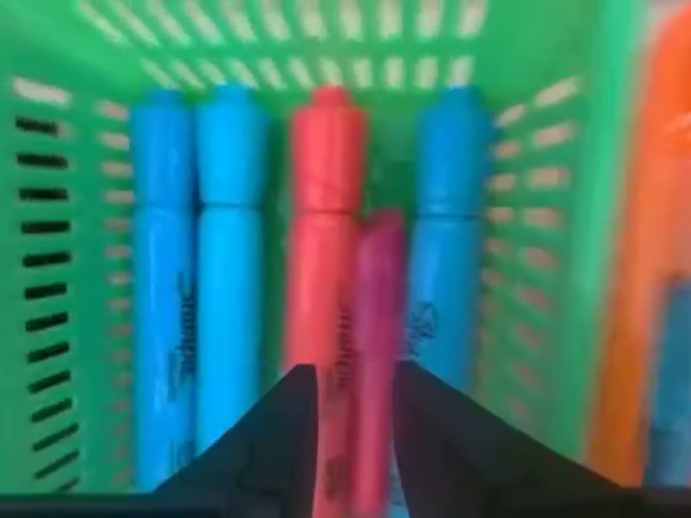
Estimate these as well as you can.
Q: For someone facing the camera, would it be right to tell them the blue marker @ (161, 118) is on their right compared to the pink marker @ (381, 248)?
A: yes
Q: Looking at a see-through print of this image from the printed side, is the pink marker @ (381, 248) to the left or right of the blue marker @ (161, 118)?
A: right
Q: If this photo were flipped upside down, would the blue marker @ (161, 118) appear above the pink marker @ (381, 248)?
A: no
